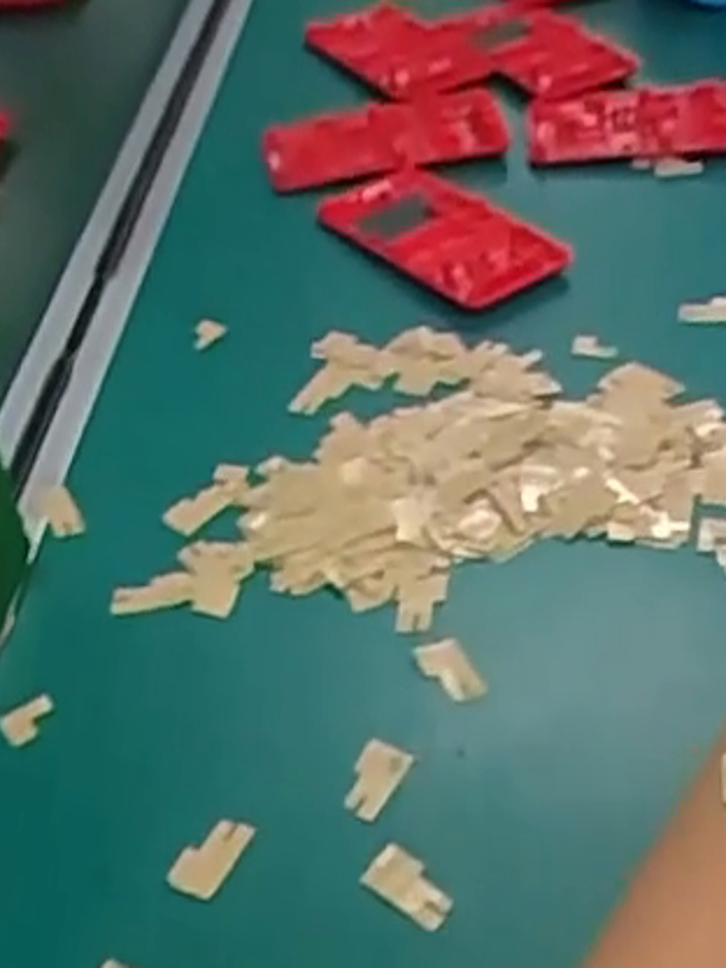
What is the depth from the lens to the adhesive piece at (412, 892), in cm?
42.0
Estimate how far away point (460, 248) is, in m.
0.674
